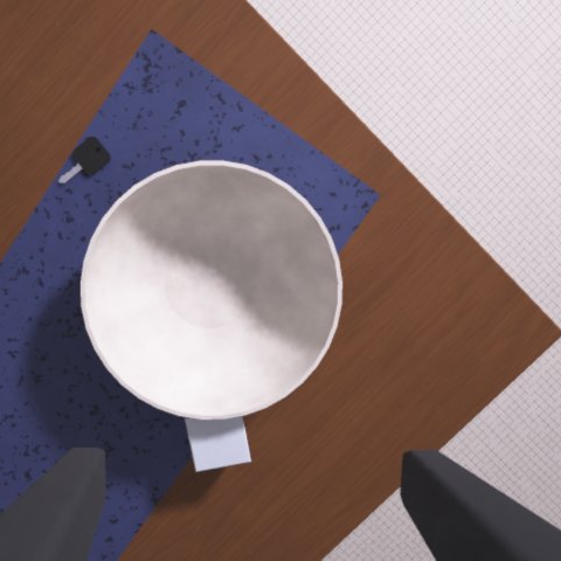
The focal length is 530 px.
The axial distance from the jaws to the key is 33.2 centimetres.
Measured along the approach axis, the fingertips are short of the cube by 28.6 centimetres.
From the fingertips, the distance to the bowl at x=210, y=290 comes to 33.0 centimetres.
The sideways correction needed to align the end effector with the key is 10.0 centimetres left.
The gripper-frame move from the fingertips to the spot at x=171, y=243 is 3.5 centimetres left, 1.5 centimetres up and 32.8 centimetres forward.
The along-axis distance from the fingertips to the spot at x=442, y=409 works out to 33.2 centimetres.
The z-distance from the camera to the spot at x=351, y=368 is 44.4 centimetres.
